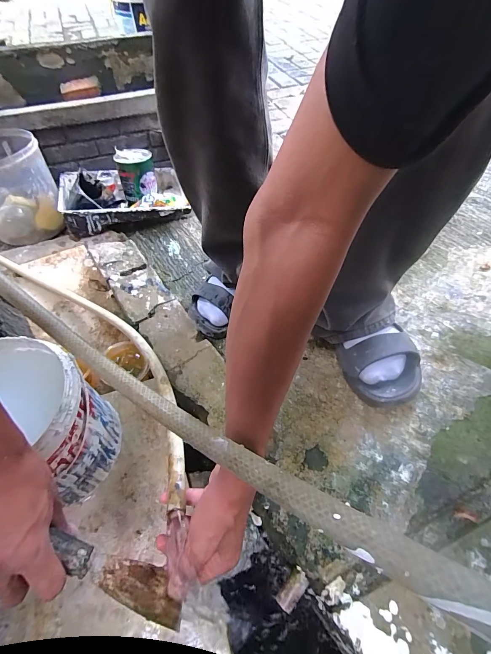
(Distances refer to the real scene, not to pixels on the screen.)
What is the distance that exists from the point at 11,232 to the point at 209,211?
70.7 centimetres

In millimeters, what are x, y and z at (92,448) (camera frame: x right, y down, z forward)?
(-204, 162, 424)

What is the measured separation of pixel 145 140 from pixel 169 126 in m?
0.752

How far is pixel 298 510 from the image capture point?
181 mm

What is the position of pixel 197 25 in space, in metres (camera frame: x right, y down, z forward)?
(-0.044, -0.278, 0.293)

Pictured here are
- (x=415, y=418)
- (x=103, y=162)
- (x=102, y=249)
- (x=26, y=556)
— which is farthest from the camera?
(x=103, y=162)

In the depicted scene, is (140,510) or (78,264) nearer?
(140,510)

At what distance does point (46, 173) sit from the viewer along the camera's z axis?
0.853 metres

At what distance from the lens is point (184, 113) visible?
362mm

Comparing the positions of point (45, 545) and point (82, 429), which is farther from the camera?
point (82, 429)

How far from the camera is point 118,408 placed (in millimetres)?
541

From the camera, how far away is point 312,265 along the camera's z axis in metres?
0.203

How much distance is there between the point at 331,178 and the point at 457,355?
1.580 feet

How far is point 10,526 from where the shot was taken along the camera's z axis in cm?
24.1

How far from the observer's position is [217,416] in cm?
47.7

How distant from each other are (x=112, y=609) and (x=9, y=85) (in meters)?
1.720

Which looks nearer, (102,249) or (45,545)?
(45,545)

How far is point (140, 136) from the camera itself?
98.8 cm

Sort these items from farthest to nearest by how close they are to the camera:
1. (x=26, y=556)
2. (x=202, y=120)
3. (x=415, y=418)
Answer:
1. (x=415, y=418)
2. (x=202, y=120)
3. (x=26, y=556)

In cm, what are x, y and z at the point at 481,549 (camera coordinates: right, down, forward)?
(24.8, 23.4, 33.5)

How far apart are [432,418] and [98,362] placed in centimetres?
43.5

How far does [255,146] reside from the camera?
1.370ft

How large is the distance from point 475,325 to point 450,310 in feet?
0.172
